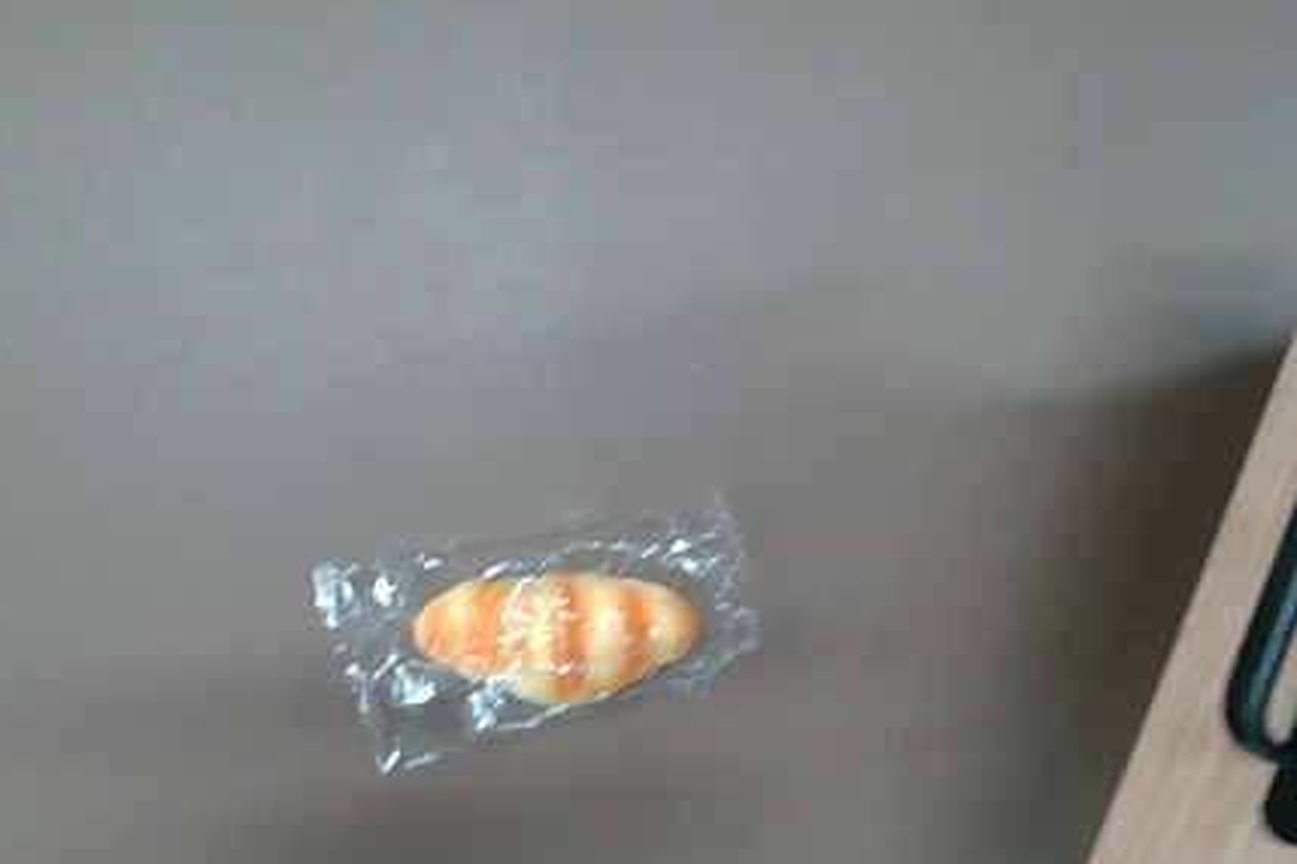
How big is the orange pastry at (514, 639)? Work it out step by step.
Physical size: about 13.1 cm
Edges: (416, 639), (695, 639)
Size in the image = 695 - 416 = 279 px
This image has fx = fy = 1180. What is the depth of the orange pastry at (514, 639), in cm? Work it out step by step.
Distance = focal length * physical size / size in the image = 1180 * 13.1 / 279 = 55.4 cm
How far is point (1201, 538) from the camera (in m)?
0.589
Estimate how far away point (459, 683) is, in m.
0.565
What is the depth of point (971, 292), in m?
0.562
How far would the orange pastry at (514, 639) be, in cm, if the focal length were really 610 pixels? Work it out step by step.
Distance = focal length * physical size / size in the image = 610 * 13.1 / 279 = 28.6 cm
